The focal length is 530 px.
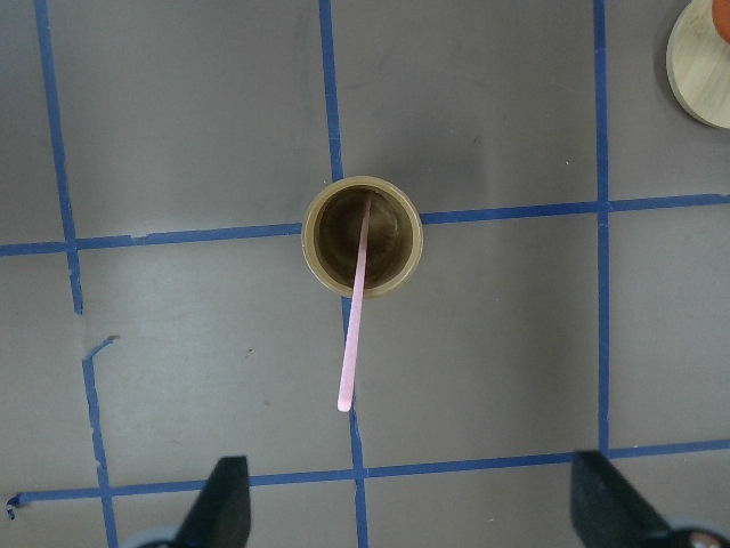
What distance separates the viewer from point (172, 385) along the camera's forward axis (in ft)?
1.63

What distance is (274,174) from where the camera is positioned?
1.550 feet

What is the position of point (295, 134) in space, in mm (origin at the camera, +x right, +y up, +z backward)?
(-67, 121, -468)

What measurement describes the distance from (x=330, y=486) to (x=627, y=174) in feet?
1.33

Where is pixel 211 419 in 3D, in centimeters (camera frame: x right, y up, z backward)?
(-15.2, -14.2, -50.1)

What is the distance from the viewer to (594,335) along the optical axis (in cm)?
49.8

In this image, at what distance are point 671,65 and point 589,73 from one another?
7.0 cm

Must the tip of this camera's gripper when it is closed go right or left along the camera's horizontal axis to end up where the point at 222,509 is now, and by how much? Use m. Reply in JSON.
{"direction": "left", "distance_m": 0.045}

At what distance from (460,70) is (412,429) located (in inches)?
13.16

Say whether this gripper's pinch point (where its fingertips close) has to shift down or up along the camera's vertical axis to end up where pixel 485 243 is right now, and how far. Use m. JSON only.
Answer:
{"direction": "up", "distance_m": 0.085}

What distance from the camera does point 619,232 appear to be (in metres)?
0.49

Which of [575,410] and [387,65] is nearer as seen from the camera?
[387,65]

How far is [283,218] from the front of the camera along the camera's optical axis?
47.8 centimetres

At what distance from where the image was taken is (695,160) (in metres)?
0.48

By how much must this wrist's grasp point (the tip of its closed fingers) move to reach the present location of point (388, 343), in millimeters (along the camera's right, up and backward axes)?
(5, -8, -336)

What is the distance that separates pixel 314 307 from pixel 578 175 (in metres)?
0.27

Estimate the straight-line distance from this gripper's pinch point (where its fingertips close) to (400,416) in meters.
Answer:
0.35

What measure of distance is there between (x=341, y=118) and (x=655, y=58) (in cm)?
28.3

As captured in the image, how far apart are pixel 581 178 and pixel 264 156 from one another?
28.7cm

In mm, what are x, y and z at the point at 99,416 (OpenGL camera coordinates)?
(-257, -138, -498)

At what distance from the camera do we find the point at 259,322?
490 mm

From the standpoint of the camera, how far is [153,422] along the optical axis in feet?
1.64

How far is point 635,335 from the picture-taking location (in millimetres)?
499

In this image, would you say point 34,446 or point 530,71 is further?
point 34,446

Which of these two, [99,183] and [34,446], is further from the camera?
[34,446]
